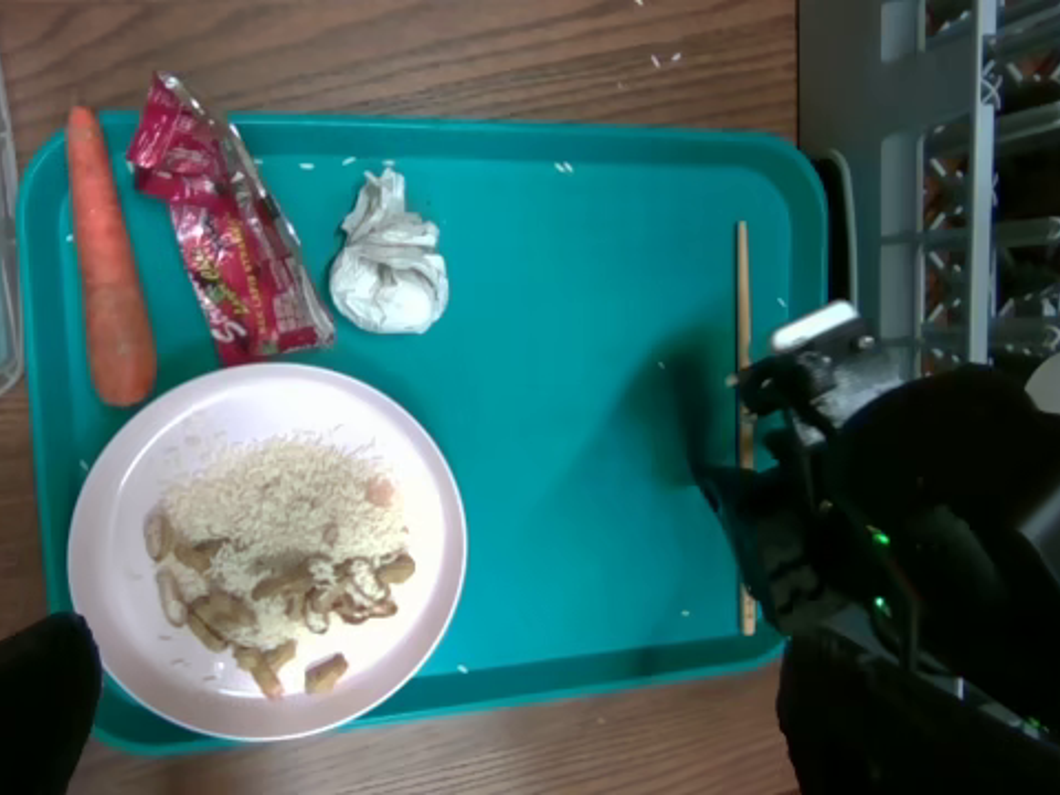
Prompt: Which half of the photo could you skip when looking for the carrot, right or left?
Response: right

Prompt: If the robot collected items in top-down order as shown in the photo, which of the red wrapper or the carrot would be collected earlier?
Response: the red wrapper

